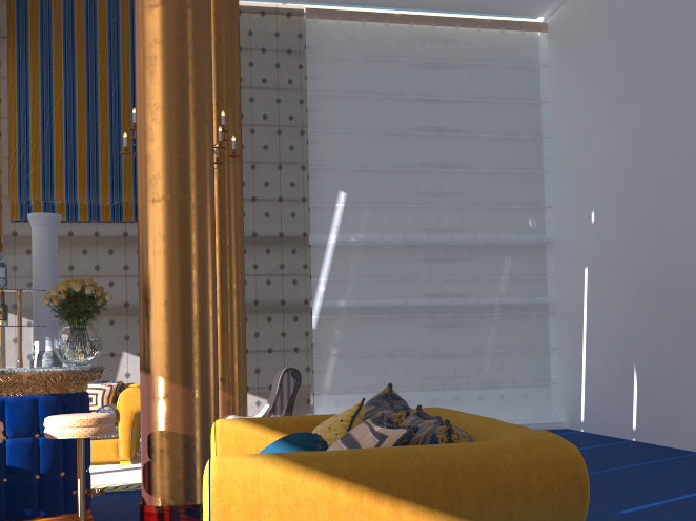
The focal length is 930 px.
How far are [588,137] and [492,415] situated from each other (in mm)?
3950

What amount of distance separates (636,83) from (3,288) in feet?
23.6

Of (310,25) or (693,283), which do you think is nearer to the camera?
(693,283)

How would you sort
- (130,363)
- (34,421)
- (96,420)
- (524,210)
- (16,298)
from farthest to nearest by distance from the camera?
(524,210) → (130,363) → (16,298) → (34,421) → (96,420)

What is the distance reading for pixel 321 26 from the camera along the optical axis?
42.0ft

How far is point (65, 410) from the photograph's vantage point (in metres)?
5.86

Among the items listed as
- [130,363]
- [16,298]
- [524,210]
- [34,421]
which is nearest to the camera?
[34,421]

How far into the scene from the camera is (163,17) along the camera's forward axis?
622 cm

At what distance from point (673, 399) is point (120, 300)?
22.7 ft

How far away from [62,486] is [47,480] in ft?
0.34

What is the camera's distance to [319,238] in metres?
12.5

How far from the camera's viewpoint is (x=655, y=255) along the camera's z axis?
10070mm

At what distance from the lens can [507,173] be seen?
1302cm

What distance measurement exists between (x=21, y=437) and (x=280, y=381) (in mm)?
3413

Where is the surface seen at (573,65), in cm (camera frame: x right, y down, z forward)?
(300, -259, 1236)

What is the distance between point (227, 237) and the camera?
10.7 meters

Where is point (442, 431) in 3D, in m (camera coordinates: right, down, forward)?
(0.27, 0.49, 2.66)

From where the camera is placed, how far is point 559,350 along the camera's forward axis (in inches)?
504

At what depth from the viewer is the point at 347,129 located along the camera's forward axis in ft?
41.7

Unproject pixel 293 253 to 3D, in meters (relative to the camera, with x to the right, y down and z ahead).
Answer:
(-0.72, -0.09, 12.58)

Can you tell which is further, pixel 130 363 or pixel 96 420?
pixel 130 363

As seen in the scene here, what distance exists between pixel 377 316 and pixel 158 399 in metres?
6.72

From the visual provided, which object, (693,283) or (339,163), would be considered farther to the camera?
(339,163)
